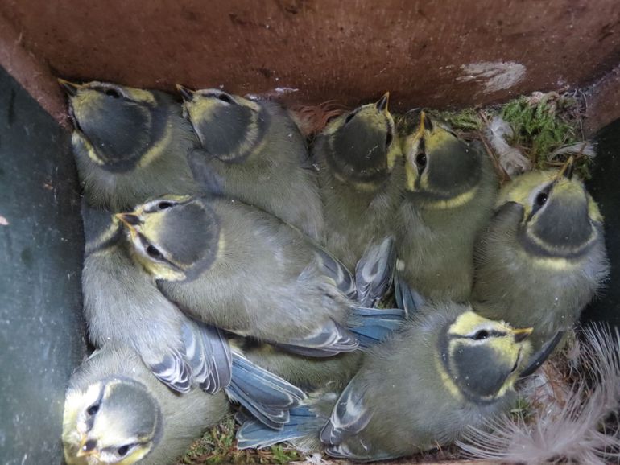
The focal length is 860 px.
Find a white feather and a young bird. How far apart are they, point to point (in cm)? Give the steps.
White feather: at (505, 149), depth ≈ 27.7 cm
Young bird: at (414, 389), depth ≈ 24.9 cm
Offset across the image ≈ 8.0 cm
Depth offset = 27.7 - 24.9 = 2.8 cm
Total distance = √(offset across the image² + depth offset²) = √(8.0² + 2.8²) = 8.5 cm
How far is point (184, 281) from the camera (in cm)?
24.6
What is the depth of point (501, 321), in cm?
25.3
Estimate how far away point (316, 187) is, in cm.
26.5
